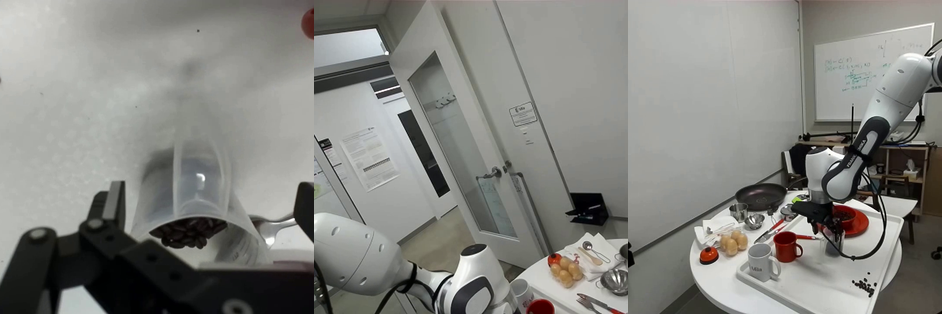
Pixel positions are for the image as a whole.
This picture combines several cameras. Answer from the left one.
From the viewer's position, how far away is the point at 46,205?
0.261m

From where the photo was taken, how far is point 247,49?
0.692 feet

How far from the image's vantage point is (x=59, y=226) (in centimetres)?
27.0

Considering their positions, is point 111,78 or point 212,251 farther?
point 212,251

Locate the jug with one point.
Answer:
[201, 205]

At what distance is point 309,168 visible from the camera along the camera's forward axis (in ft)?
0.819

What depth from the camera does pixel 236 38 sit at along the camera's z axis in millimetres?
208

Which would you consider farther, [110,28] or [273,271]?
[110,28]

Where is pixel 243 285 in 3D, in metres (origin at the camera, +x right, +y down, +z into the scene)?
(0.024, 0.036, 0.090)

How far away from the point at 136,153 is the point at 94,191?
4.8 centimetres

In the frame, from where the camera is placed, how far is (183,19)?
7.95 inches

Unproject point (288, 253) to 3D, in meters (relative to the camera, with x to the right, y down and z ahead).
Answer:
(0.117, 0.086, 0.289)

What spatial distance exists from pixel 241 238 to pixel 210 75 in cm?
12.6

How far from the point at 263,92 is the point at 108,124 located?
11.1 cm

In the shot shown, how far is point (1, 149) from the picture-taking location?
0.238m

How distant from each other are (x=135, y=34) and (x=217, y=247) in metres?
0.190

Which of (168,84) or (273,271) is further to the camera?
(168,84)

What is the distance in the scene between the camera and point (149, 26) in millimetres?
203
